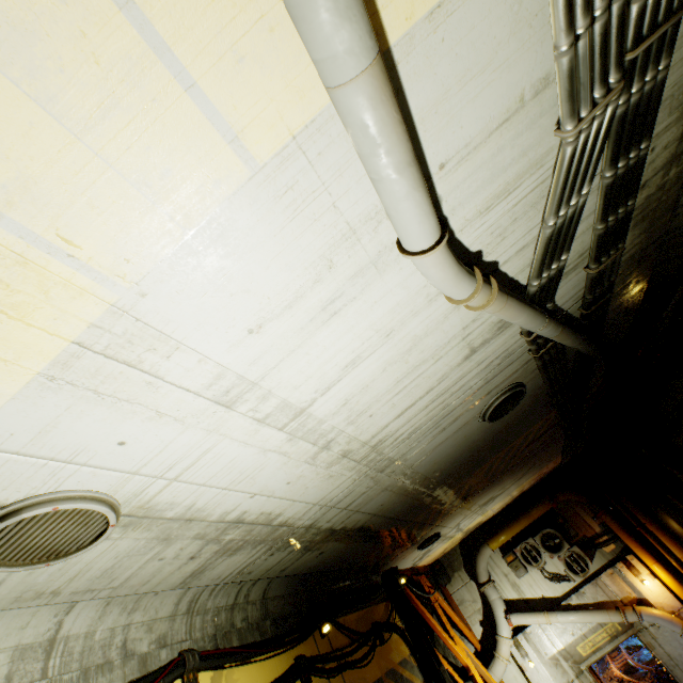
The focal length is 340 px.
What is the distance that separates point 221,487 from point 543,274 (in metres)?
3.59

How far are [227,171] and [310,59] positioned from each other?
1.89ft

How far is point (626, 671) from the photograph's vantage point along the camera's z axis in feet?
51.4

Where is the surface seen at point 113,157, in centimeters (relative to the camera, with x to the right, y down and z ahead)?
(-89, -72, 133)

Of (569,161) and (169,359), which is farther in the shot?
(569,161)

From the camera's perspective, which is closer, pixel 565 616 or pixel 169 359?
pixel 169 359

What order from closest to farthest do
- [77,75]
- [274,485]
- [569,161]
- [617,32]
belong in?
[77,75] → [617,32] → [569,161] → [274,485]

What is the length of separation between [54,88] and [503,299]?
116 inches

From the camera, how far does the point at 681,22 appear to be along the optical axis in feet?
7.38

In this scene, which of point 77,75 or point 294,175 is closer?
point 77,75

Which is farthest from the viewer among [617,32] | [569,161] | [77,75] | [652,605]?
[652,605]

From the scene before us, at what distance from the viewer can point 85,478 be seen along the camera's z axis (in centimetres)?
231

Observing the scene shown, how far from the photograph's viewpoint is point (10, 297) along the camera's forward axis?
1463 millimetres

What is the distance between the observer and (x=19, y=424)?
1.84m

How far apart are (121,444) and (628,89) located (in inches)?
160

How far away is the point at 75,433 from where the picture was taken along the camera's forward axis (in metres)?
2.05

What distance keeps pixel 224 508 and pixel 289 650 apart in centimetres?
366

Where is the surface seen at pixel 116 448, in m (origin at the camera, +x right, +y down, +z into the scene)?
(-1.49, 0.71, 2.27)

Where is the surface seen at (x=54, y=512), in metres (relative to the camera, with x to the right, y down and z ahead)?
(-1.92, 1.15, 2.29)

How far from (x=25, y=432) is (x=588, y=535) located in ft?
52.5

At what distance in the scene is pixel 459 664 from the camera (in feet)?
39.9

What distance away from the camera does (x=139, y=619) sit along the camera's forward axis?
380 centimetres

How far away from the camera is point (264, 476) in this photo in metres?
3.39
